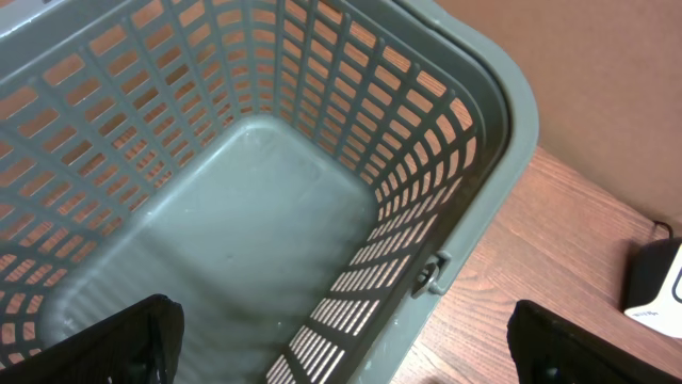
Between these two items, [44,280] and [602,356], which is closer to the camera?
[602,356]

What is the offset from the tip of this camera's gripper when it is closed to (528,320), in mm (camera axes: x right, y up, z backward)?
(48, 2, 9)

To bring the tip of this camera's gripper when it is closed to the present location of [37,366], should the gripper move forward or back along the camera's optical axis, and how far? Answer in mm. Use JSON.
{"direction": "back", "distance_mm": 37}

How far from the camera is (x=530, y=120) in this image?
22.3 centimetres

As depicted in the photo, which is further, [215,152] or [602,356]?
[215,152]

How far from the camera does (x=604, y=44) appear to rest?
1.382 feet

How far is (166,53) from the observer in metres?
0.308

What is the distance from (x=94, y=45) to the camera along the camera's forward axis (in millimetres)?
250

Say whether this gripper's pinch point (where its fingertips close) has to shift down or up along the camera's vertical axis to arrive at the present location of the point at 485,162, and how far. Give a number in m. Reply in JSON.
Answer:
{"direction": "up", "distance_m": 0.054}

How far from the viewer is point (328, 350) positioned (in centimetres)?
24.5

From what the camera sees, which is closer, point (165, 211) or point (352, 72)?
point (165, 211)

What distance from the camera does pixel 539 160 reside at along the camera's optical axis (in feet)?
1.860

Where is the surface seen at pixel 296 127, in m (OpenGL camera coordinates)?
(-0.061, 0.088, -0.466)

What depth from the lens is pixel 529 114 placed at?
224 mm

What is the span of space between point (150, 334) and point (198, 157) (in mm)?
383

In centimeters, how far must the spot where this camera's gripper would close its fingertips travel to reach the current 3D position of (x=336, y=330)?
18.5

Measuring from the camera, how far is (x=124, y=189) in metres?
0.358

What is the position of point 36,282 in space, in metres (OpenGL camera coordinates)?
(-0.295, -0.086, -0.331)

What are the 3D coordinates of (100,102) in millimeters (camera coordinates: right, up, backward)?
(-195, 72, -276)

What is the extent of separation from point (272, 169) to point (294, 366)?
24.8 centimetres

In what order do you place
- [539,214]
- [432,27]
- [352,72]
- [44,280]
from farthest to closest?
[539,214], [352,72], [44,280], [432,27]

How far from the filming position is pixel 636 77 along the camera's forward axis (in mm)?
426

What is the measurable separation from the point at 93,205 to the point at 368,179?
0.992ft

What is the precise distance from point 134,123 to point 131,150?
0.038 m

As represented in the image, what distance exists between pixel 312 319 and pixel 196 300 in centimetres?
13.8

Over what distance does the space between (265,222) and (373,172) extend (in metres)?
0.148

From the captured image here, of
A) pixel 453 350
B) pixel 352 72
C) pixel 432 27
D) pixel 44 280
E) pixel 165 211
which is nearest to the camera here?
pixel 432 27
